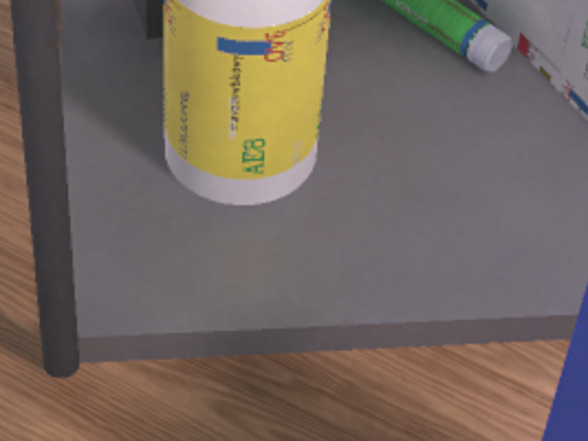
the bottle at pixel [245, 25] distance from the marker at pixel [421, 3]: 156 millimeters
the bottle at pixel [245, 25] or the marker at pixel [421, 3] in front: the bottle
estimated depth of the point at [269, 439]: 606 millimeters
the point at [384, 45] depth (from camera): 727 millimeters
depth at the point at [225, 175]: 647 millimeters
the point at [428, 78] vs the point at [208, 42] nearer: the point at [208, 42]
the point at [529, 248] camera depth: 653 millimeters
